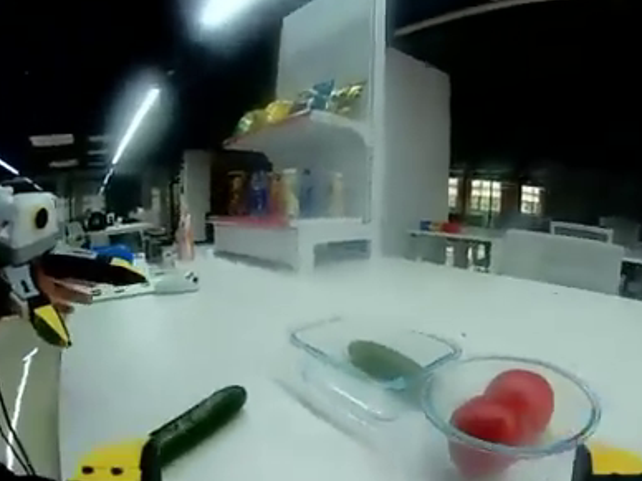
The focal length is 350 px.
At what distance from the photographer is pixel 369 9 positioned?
1278mm

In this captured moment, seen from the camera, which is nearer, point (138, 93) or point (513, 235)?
point (513, 235)

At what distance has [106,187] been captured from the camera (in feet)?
18.918

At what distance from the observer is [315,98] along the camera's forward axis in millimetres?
1212

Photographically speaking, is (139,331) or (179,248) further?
(179,248)

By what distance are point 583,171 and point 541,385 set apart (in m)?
3.840

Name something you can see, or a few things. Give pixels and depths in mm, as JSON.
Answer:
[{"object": "loose cucumber", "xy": [196, 425], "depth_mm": 284}]

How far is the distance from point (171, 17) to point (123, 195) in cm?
412.8

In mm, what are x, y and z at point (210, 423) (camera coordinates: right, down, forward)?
(-114, 176, 297)

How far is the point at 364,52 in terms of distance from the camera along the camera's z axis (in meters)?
1.318

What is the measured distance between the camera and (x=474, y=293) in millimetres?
842

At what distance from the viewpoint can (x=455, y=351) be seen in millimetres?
366

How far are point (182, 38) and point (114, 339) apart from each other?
382.1 cm

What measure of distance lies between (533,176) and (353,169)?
9.881 feet

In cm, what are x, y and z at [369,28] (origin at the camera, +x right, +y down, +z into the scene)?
(17.7, -91.8, 128.7)

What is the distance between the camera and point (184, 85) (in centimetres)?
427.6

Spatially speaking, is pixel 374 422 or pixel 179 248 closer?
pixel 374 422

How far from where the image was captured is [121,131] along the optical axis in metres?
5.065
